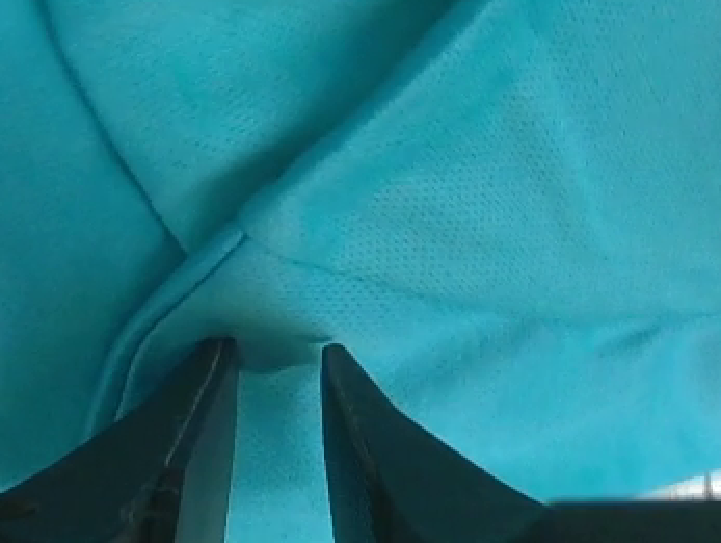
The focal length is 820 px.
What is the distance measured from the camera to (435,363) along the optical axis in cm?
16.1

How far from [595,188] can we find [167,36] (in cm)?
7.8

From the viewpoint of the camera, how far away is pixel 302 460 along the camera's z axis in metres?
0.16

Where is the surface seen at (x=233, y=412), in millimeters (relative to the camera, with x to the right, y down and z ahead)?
(-21, 24, 135)

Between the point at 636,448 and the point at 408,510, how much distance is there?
154mm

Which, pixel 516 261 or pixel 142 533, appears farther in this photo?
pixel 516 261

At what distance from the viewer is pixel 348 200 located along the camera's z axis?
125mm

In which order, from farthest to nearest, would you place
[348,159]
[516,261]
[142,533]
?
[516,261] > [348,159] > [142,533]

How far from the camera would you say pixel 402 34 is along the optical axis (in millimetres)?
124

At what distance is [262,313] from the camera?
13.3cm

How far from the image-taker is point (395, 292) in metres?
0.14

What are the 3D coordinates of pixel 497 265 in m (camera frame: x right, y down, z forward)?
(0.023, -0.001, 0.143)

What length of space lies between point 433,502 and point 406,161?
0.200ft

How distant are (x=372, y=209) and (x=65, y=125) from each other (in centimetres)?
4.7

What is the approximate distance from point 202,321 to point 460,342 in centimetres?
5.4

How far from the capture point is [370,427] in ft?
0.33

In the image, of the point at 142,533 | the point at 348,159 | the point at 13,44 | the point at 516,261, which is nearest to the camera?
the point at 142,533

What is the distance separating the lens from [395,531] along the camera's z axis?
2.70 inches

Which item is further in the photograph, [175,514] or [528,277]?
[528,277]

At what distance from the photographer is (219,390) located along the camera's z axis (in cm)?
11.8

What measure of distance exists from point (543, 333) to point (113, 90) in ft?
0.33

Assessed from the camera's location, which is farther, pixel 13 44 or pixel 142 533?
pixel 13 44

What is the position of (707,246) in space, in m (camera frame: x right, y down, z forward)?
(0.067, -0.005, 0.166)
